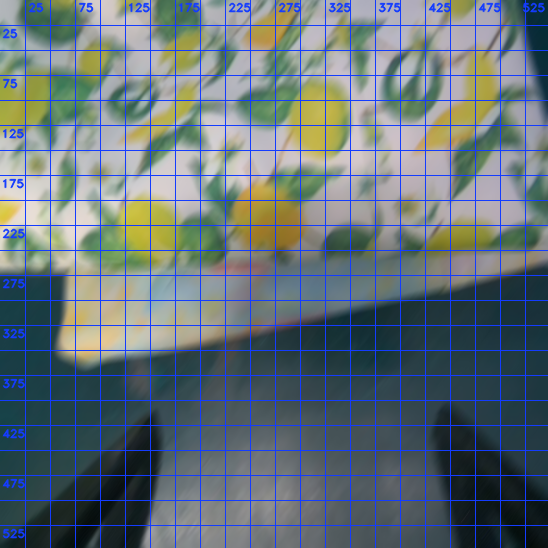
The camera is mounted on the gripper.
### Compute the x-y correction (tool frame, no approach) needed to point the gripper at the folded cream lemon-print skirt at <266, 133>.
left 0.8 cm, up 7.8 cm

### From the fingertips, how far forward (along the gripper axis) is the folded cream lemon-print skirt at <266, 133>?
5.6 cm

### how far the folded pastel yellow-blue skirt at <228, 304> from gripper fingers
5.5 cm

